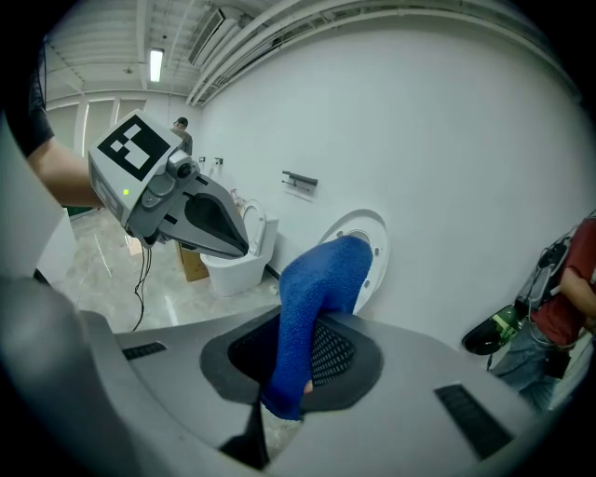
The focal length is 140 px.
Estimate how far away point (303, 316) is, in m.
0.074
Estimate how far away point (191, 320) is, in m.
0.843
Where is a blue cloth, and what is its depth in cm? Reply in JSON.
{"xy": [326, 279], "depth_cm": 8.5}
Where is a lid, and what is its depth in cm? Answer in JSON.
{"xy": [253, 216], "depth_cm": 114.1}
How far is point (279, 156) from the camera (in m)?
1.219
